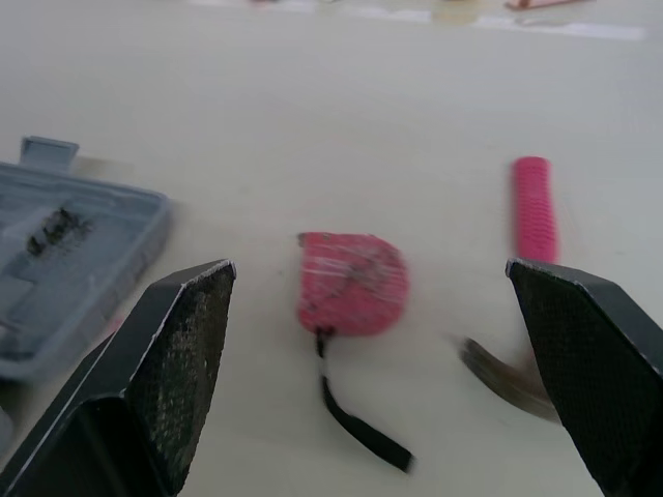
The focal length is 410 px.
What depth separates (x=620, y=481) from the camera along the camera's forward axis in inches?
2.52

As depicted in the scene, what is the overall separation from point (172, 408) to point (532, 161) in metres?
0.285

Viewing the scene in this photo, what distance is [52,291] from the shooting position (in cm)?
20.9

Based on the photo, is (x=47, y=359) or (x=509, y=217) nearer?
(x=47, y=359)

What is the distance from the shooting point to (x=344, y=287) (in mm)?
194

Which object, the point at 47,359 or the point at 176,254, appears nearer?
the point at 47,359

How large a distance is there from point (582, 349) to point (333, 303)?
0.125 meters

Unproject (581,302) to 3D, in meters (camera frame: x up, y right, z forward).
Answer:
(-0.009, 0.045, 0.073)

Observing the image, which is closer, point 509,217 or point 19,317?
point 19,317

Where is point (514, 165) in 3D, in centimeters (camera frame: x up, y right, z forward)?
(6.3, 12.8, 28.6)

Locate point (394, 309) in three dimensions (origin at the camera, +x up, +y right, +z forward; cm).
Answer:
(-2.6, 2.8, 19.1)

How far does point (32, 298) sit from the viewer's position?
0.675 feet

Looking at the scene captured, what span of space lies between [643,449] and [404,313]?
0.484ft

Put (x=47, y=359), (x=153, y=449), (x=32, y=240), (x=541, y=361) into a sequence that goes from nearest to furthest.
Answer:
1. (x=153, y=449)
2. (x=541, y=361)
3. (x=47, y=359)
4. (x=32, y=240)

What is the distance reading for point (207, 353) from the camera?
8.1 centimetres

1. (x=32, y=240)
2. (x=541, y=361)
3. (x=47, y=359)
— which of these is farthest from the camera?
(x=32, y=240)

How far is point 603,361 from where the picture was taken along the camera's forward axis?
0.067 meters

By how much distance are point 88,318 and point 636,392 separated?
8.08 inches

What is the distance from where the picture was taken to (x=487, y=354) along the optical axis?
179mm

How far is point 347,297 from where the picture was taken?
19.1 cm

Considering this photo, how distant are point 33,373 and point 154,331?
0.497ft

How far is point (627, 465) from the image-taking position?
0.204 feet

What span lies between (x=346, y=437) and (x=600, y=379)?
4.74 inches
